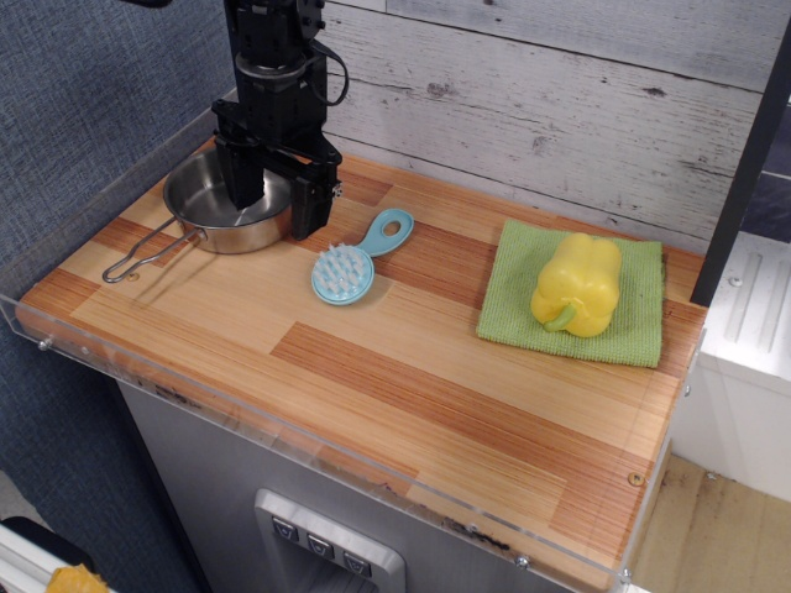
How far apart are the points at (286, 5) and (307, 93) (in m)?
0.057
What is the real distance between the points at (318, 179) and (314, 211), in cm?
3.3
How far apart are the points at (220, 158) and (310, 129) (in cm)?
6.5
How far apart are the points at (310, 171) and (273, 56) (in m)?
0.069
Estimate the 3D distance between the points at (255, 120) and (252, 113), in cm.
0.5
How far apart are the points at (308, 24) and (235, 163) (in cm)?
10.9
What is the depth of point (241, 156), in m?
0.481
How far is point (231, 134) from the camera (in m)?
0.474
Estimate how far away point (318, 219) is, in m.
0.484
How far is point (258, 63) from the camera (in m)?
0.416
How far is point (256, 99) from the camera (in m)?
0.433
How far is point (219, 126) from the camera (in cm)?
48.2
